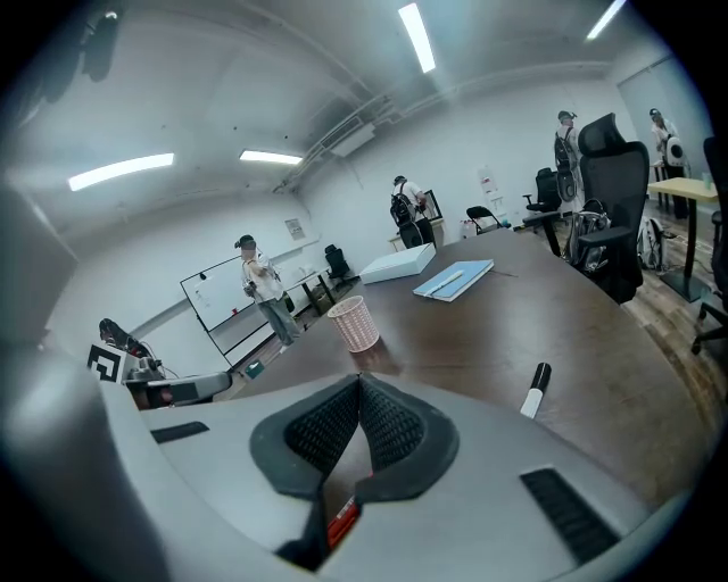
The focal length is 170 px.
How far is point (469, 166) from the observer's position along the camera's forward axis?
2.592 metres

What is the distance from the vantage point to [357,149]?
3.436 meters

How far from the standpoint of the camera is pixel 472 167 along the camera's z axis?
2570 mm

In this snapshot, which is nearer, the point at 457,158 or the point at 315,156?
the point at 457,158

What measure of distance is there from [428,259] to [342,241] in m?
4.135

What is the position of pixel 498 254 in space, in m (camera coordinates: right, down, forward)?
(0.461, -0.110, 0.485)

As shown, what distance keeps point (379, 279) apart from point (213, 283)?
9.966ft

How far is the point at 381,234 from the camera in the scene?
405.3 cm

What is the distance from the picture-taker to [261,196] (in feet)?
11.851

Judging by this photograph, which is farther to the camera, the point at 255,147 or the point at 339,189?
the point at 339,189

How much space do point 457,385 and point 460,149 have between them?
4046mm

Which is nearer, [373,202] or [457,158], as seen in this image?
[457,158]

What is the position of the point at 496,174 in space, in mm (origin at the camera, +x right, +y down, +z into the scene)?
(2534, -2123, 2402)

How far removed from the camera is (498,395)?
0.494 feet

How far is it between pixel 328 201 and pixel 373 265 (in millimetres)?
4204

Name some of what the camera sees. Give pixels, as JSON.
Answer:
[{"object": "pink mesh pen holder", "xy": [356, 324]}]

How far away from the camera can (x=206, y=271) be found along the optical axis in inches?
91.04

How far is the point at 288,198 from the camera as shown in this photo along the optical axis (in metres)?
4.312
